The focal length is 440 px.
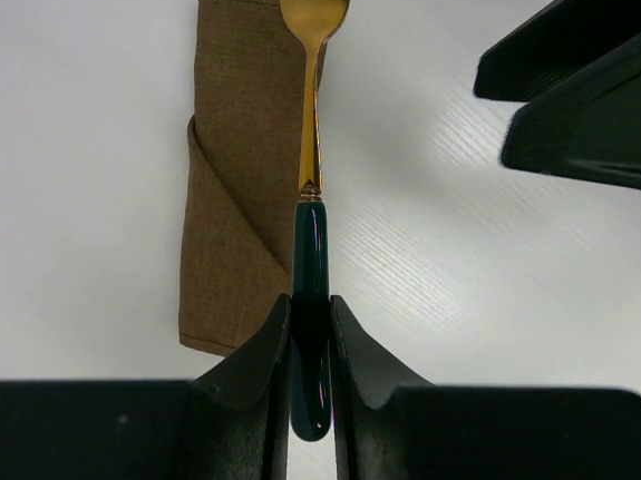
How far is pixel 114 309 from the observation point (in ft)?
1.092

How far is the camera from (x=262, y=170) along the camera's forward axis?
30.9cm

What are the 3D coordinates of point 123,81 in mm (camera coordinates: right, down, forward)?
(-147, -118, 327)

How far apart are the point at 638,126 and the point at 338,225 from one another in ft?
0.822

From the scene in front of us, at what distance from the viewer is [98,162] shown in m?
0.329

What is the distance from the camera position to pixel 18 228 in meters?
0.331

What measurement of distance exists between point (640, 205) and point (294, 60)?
0.277 m

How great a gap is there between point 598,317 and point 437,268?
0.426ft

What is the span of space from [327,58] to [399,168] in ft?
0.318

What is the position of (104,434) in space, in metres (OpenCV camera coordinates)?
(-0.016, 0.014, 0.031)

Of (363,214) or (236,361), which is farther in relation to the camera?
(363,214)

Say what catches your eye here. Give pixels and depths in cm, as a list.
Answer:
- fork (314, 11): 14.4 cm
- folded brown case (241, 206): 30.9 cm

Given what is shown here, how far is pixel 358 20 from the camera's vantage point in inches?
12.74

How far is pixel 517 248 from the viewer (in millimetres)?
328

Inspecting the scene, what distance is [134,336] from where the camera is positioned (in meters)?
0.334

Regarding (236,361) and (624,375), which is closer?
(236,361)

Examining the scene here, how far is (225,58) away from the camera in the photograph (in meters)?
0.304

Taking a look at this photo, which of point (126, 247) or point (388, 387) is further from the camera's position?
point (126, 247)
